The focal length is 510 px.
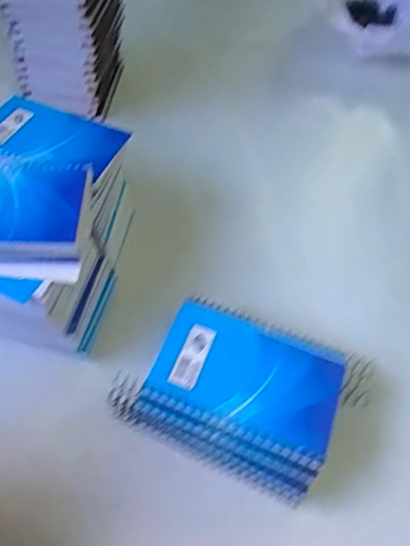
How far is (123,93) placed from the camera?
660 millimetres

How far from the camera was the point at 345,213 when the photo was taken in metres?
0.618

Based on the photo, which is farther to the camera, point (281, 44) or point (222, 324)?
point (281, 44)

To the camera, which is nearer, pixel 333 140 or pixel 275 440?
pixel 275 440

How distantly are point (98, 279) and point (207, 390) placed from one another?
0.136 meters

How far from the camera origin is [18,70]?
0.556 m

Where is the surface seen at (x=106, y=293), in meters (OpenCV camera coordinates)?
(-0.088, 0.018, 0.451)

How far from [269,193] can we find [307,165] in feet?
0.248

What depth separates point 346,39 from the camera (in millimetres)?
684

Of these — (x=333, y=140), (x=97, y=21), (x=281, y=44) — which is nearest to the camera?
(x=97, y=21)

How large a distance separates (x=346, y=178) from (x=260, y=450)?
0.395 metres

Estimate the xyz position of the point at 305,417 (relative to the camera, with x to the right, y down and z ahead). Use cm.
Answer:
(6.8, 9.8, 36.5)

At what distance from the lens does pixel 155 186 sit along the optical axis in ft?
1.789

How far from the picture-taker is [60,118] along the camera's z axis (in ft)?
1.529

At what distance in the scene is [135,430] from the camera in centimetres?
39.8

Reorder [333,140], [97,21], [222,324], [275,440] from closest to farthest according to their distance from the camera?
[275,440], [222,324], [97,21], [333,140]

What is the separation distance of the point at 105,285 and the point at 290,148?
330 millimetres

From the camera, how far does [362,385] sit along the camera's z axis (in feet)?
1.361

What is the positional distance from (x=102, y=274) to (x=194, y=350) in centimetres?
11.1

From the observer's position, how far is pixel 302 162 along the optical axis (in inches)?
25.48

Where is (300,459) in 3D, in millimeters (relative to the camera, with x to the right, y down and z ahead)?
(62, 122, 351)

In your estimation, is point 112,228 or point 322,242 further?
point 322,242

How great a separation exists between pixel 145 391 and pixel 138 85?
48.1 centimetres
